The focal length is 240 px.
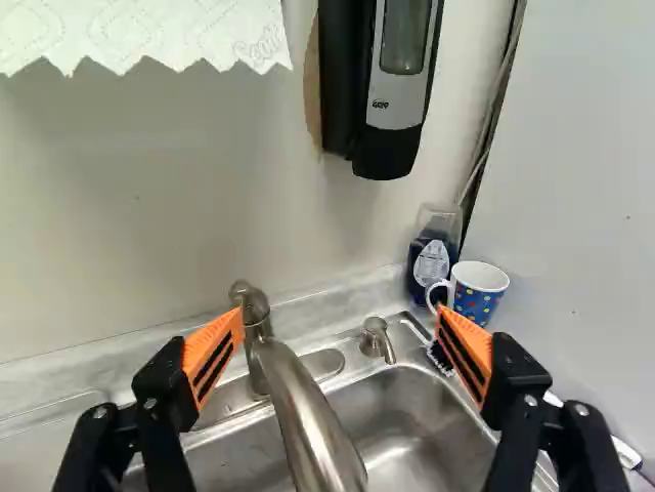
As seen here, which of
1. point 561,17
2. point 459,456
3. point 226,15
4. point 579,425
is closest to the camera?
point 579,425

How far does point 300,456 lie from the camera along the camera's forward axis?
6.54 inches

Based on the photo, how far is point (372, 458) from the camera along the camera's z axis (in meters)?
0.469

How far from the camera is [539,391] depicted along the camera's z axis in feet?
0.344

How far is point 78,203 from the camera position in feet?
0.902

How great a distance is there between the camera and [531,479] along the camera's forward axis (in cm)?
7.6

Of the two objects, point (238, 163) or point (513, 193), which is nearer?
point (238, 163)

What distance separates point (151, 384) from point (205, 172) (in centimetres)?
28.5

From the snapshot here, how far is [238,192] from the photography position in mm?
345

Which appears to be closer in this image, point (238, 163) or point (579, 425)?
point (579, 425)

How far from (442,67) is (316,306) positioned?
449 millimetres

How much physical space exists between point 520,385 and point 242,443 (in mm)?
410

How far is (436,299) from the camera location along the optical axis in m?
0.476

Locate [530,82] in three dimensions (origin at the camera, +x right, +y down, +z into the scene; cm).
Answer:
(27.0, -24.1, 33.2)

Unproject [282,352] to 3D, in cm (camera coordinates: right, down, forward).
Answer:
(-5.0, 9.0, 22.9)

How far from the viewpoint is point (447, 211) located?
0.422m

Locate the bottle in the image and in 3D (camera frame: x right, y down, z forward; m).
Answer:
(432, 256), at (0.178, 0.002, 0.456)

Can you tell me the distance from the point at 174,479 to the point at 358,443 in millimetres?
496
